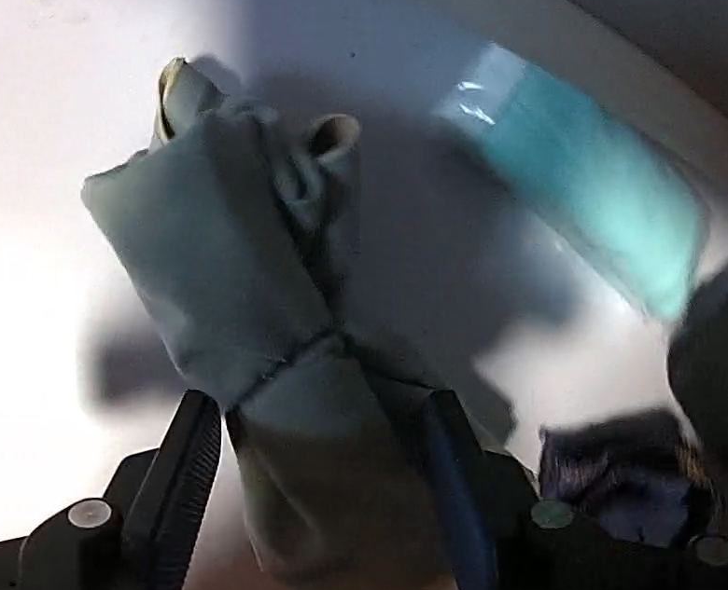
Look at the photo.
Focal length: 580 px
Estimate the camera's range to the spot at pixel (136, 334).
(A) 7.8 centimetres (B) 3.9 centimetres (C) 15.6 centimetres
(C)
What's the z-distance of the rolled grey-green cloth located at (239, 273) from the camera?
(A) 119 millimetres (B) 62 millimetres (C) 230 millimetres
(A)
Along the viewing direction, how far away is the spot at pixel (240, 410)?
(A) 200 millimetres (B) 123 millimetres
(B)
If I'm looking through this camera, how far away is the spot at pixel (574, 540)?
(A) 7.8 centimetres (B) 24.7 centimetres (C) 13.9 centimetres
(A)
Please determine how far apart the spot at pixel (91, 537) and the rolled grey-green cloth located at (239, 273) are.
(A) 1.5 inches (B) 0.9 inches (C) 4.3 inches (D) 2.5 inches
(D)
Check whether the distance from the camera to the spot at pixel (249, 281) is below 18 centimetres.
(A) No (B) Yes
(B)
